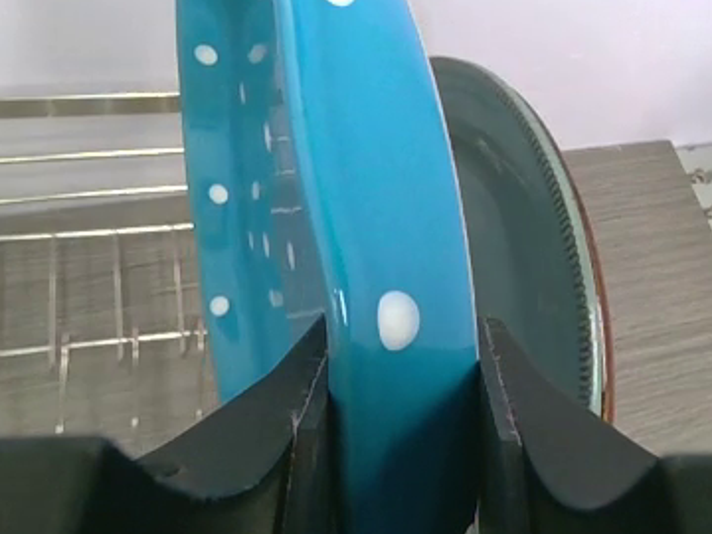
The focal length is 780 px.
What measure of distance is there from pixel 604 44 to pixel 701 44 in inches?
2.81

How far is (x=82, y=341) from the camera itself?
1.349 feet

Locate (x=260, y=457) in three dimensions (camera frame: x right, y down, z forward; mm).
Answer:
(-10, 20, 83)

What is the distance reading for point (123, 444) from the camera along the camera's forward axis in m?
0.393

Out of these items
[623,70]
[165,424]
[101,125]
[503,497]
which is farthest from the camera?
[623,70]

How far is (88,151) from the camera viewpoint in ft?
1.264

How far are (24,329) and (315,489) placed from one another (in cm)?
35.8

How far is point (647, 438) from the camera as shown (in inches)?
17.03

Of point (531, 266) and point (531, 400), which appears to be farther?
point (531, 266)

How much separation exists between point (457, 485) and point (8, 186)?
1.139ft

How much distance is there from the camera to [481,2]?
36.7 centimetres

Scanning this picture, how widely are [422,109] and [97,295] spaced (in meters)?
0.347

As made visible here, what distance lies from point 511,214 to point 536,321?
0.118ft

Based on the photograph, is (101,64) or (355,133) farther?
(101,64)

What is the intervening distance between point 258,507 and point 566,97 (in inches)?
17.19

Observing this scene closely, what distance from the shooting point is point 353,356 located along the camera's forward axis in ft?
0.336

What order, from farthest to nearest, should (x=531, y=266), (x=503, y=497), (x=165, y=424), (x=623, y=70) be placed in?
(x=623, y=70)
(x=165, y=424)
(x=531, y=266)
(x=503, y=497)

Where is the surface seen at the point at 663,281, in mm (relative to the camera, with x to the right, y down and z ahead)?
(197, 10, 480)

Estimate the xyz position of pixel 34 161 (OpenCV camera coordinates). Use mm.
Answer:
(-147, -49, 370)

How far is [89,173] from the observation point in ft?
1.317

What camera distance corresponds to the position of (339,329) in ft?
0.337

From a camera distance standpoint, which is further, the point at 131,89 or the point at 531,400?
the point at 131,89

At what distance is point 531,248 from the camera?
9.20 inches
